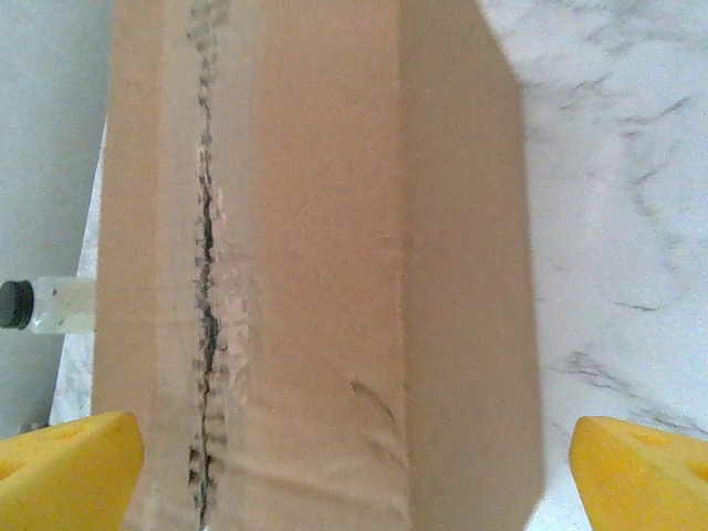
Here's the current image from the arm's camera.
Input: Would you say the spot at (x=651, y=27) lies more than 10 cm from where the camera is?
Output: yes
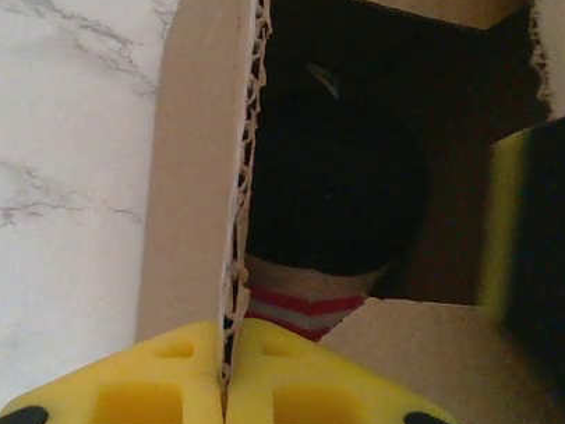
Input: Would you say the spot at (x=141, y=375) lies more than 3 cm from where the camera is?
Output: yes
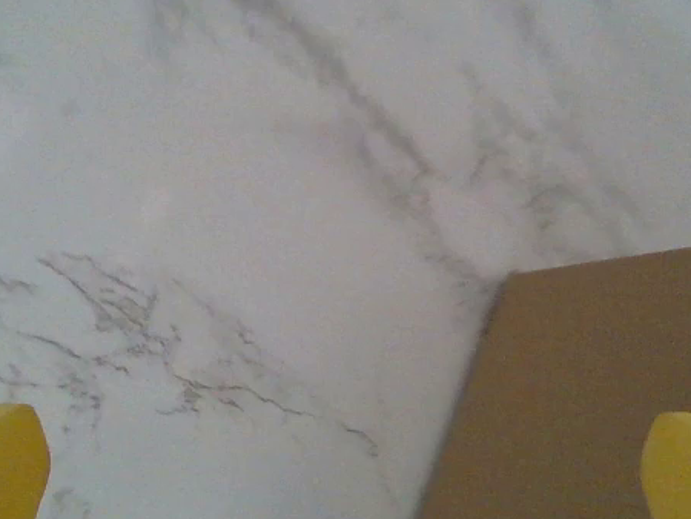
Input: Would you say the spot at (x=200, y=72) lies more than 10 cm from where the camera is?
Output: yes
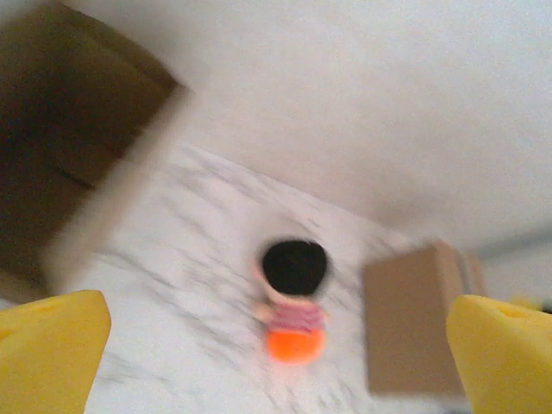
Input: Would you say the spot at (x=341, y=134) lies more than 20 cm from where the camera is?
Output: yes
